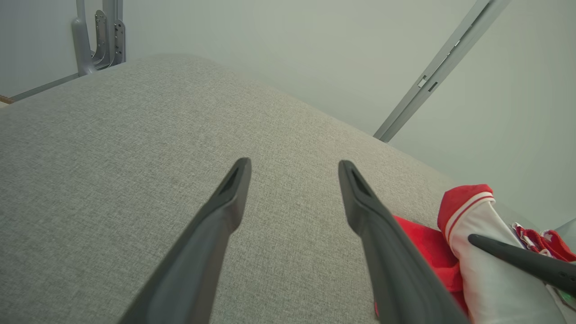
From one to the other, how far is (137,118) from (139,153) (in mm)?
57

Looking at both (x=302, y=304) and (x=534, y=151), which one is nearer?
(x=302, y=304)

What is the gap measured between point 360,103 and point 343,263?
0.611m

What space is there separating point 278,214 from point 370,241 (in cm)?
16.0

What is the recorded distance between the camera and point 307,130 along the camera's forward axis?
37.1 cm

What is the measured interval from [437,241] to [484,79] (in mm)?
639

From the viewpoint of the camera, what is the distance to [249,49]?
66.2cm

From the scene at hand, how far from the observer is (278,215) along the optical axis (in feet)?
0.742

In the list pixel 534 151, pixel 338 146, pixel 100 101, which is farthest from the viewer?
pixel 534 151

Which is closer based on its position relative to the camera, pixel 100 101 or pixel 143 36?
pixel 100 101

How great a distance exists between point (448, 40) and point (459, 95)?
18.1 cm

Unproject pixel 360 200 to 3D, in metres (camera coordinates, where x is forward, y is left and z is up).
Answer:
(0.084, -0.028, -0.016)

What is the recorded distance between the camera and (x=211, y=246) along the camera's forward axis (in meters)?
0.070

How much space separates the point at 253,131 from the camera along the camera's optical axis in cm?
30.7

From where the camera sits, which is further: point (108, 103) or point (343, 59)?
point (343, 59)

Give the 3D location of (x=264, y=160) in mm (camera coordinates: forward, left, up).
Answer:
(273, 29, -5)

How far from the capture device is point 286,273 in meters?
0.192

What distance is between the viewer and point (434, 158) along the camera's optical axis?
0.831m

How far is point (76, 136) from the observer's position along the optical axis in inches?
7.88

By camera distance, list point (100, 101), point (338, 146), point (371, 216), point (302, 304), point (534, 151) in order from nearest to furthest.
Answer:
point (371, 216)
point (302, 304)
point (100, 101)
point (338, 146)
point (534, 151)

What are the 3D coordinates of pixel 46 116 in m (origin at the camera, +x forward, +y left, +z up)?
(0.202, 0.235, 0.040)

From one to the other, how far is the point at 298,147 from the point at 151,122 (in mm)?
187

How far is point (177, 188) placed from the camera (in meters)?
0.204
